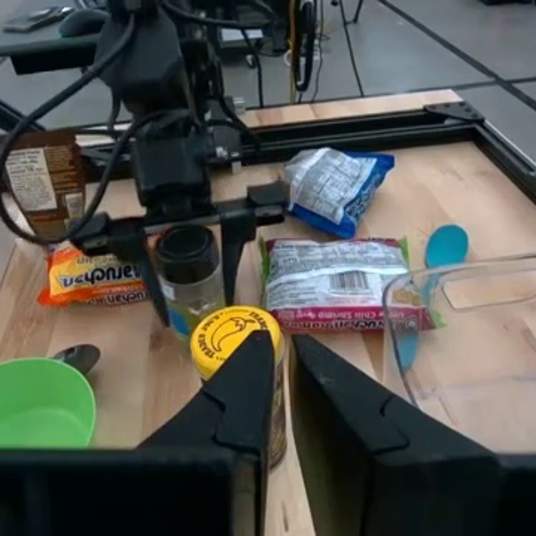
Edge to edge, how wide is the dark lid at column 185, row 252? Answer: around 42 mm
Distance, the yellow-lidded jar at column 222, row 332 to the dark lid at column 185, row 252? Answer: around 88 mm
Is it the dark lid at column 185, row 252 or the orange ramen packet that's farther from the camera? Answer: the orange ramen packet
